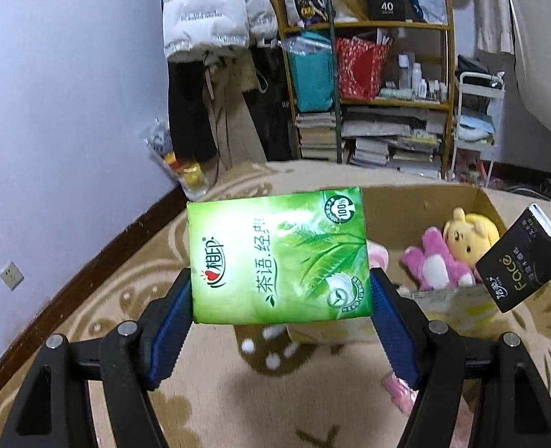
Operator: What distance is the cardboard box at pixel 420,203 from the camera at? In centimeters, please. Use a full sentence.
Robot: The z-distance from the camera to the cardboard box at pixel 420,203 is 30.6 cm.
Operator: What distance is the pink plush at pixel 432,266 from the camera at? In centimeters, please. Use a full sentence.
Robot: The z-distance from the camera to the pink plush at pixel 432,266 is 28.2 cm.
Operator: What distance is the spot at 233,129 from the camera at? In centimeters, please. Use a full sentence.
Robot: The z-distance from the camera to the spot at 233,129 is 114.7 cm.
Operator: What distance is the green tissue pack at pixel 280,259 from the camera at? In centimeters, please. Use a full sentence.
Robot: The z-distance from the camera to the green tissue pack at pixel 280,259 is 10.2 cm.
Operator: What distance is the spot at 275,255 from the camera at? In centimeters, please. Use a full sentence.
Robot: The z-distance from the camera to the spot at 275,255 is 10.2 cm.
Operator: What distance is the spot at 167,364 from the camera at? In centimeters, please. Use a full sentence.
Robot: The z-distance from the camera to the spot at 167,364 is 7.5 cm.
Operator: Is it the case that the spot at 482,198 is closer to the camera than the spot at 146,293? Return a boolean.
Robot: True
